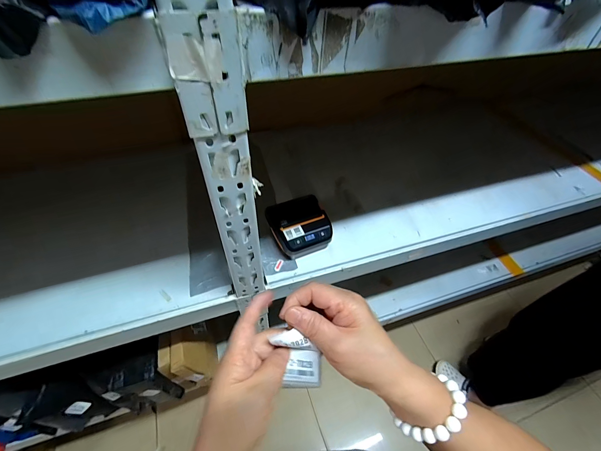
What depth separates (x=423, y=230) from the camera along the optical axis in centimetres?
63.3

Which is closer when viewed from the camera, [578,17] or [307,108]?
[578,17]

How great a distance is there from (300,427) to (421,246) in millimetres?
952

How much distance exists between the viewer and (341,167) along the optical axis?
0.79 meters

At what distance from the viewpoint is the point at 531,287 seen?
126.4 centimetres

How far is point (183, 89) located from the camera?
9.08 inches

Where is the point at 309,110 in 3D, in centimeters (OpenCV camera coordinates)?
(2.8, -35.0, 88.2)

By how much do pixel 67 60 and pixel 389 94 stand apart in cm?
85.6

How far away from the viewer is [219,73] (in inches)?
8.93

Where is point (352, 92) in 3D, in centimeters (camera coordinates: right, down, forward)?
(15.7, -40.2, 87.7)

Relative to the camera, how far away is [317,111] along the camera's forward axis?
2.913 ft

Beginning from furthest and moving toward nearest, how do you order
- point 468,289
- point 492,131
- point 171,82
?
point 468,289 > point 492,131 > point 171,82

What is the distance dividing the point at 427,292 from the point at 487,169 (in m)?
0.48

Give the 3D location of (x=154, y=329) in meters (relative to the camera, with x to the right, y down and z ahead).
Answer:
(-0.244, 0.173, 0.484)

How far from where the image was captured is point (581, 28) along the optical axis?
0.31 m

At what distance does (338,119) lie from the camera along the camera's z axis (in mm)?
903

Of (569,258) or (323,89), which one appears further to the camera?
(569,258)

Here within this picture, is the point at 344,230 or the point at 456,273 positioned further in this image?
the point at 456,273

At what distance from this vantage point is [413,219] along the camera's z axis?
0.65 meters

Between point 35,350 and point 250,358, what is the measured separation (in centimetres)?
41.9

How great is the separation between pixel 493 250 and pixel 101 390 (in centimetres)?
132.9

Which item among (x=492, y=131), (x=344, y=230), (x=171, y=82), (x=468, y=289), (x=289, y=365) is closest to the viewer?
(x=171, y=82)

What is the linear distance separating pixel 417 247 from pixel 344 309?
423mm
